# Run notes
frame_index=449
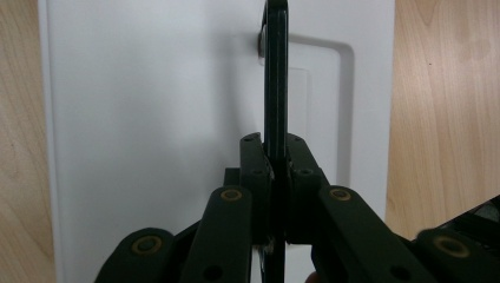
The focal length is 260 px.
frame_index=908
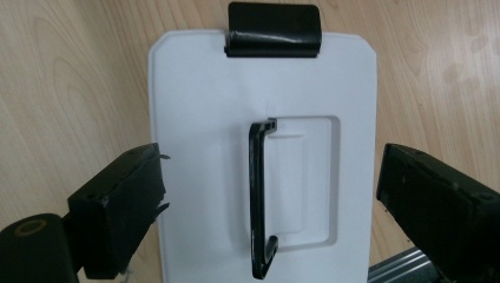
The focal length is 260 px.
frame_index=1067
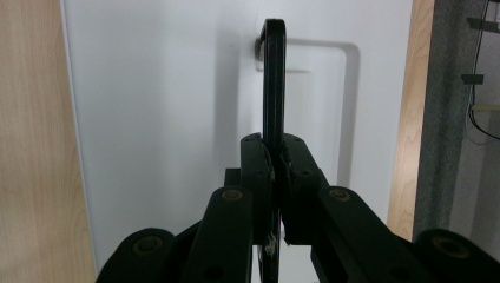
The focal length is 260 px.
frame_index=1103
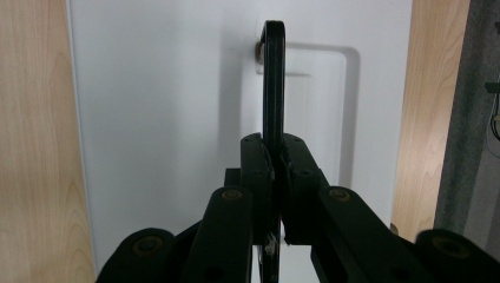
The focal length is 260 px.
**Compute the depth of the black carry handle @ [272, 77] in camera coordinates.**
9 cm

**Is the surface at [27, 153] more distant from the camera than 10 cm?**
yep

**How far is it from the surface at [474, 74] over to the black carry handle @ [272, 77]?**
136 cm

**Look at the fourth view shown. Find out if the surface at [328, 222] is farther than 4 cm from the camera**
yep

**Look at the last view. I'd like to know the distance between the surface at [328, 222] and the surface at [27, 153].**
30 cm

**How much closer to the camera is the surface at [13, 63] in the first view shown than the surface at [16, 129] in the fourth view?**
12 cm

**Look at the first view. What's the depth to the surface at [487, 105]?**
22 cm

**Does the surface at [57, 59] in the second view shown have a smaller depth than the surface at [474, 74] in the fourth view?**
yep

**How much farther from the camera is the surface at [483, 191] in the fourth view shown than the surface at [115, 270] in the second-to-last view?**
113 cm

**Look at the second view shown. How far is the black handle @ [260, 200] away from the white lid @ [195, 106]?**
8 cm

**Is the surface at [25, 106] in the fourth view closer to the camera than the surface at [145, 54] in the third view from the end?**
nope

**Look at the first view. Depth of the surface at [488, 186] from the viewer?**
24 cm

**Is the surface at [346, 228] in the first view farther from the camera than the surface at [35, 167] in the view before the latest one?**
nope

